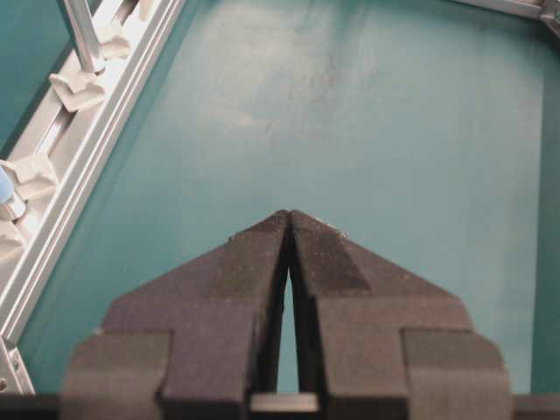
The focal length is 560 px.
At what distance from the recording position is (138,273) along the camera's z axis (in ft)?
0.821

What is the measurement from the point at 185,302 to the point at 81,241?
188 mm

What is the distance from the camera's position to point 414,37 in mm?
328

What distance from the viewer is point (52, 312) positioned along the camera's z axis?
0.239 metres

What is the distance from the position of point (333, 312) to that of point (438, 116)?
24.6 cm

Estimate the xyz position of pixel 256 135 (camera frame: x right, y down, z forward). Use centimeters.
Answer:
(-0.7, -3.7, 28.9)

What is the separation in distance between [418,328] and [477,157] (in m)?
0.236

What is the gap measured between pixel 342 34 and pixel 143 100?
0.122m

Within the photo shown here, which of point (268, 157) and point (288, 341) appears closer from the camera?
point (288, 341)

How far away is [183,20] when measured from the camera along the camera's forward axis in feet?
1.060

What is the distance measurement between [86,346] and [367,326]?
0.037 meters

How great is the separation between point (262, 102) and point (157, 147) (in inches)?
2.43

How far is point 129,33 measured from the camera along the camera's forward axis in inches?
11.01

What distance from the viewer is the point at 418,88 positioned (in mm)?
310

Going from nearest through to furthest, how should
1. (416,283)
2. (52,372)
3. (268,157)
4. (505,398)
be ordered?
(505,398), (416,283), (52,372), (268,157)

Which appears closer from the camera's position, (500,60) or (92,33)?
(92,33)

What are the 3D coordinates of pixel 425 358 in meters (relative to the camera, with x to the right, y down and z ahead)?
(0.020, 0.019, 0.071)

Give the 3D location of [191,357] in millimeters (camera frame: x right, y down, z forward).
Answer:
(-10, 19, 71)

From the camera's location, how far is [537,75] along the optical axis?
320 mm

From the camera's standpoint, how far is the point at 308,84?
30.7 centimetres

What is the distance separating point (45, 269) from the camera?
0.784 feet

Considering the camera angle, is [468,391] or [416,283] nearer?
[468,391]

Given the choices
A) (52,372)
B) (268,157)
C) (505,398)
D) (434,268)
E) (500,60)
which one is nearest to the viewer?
(505,398)
